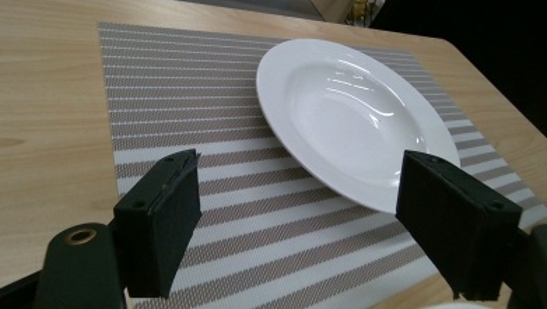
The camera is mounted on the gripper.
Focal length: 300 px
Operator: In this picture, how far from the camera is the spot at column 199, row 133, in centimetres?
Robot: 24.6 cm
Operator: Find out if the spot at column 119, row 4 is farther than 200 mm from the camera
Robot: Yes
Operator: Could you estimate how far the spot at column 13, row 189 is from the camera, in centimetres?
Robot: 17.3 cm
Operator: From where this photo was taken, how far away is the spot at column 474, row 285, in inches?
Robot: 2.9 in
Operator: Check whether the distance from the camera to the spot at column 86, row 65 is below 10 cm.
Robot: No
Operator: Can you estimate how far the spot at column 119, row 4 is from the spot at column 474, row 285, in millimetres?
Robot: 359 mm
